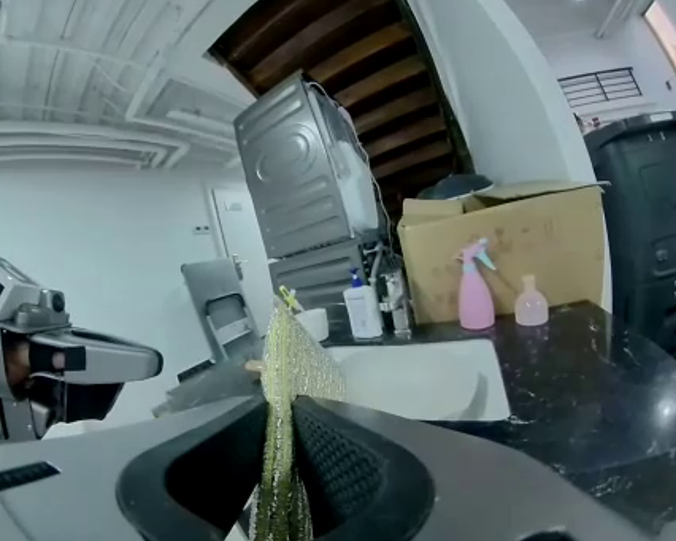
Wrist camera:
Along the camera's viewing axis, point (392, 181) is 2.67 meters out.
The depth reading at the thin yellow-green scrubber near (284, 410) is 0.10 meters.
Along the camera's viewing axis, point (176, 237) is 2.05 meters out.
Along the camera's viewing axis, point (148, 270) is 1.73 meters out.
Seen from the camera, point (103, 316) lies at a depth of 1.31 meters.
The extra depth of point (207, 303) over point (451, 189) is 0.66 meters.
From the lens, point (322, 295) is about 1.11 meters away.
